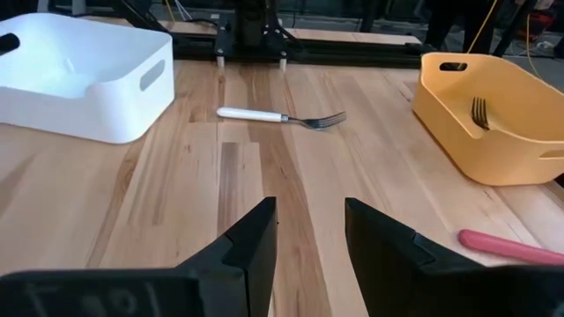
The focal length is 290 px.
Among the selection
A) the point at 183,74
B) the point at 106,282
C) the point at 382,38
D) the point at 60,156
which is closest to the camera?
the point at 106,282

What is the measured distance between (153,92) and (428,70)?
0.375m

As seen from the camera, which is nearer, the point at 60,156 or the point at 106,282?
the point at 106,282

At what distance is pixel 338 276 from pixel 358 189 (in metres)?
0.103

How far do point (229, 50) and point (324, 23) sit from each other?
3.131 m

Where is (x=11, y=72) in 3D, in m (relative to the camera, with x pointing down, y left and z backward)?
(-0.102, 0.327, -0.337)

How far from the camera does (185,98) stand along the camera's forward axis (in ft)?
1.328

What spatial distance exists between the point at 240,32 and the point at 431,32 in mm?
2792

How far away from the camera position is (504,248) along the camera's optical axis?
263 mm

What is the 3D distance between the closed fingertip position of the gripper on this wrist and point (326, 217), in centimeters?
17.5

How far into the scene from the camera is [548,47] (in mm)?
3196

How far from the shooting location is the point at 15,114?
305 mm

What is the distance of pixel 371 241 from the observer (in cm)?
7.9

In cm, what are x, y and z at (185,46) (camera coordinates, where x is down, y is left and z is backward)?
(-19.1, 17.3, -48.5)

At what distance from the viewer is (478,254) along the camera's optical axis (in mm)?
263

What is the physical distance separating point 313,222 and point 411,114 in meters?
0.265

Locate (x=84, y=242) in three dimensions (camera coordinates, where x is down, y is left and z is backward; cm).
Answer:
(6.9, 16.7, -23.3)

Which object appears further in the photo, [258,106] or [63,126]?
[258,106]

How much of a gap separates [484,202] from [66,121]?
18.15 inches

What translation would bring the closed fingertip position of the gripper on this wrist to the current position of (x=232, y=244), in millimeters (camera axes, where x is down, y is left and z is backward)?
(2, 24, 41)

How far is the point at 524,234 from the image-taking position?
0.286 meters

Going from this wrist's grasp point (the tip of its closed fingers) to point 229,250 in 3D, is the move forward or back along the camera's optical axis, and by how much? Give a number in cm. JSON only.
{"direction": "back", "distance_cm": 4.4}

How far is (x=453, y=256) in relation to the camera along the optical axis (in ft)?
0.206

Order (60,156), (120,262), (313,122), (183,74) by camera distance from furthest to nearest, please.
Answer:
(183,74), (313,122), (60,156), (120,262)

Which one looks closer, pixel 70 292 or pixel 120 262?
pixel 70 292

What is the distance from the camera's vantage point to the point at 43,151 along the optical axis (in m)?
0.301

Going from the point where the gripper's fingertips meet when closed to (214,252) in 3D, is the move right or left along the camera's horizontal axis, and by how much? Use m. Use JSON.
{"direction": "left", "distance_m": 0.027}
